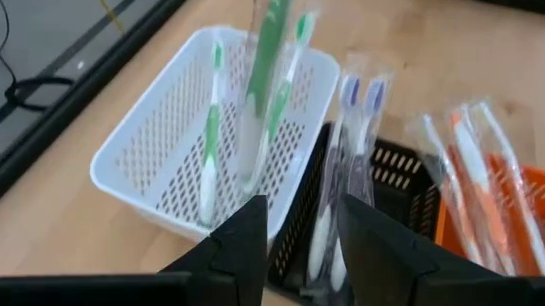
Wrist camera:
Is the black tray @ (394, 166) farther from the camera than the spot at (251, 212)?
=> yes
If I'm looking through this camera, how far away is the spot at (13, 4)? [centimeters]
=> approx. 184.5 cm
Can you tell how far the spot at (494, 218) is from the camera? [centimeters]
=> approx. 25.1 cm
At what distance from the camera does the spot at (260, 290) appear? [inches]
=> approx. 3.5 in
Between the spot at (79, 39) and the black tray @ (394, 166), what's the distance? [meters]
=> approx. 1.902 m
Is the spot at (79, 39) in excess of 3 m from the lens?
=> no
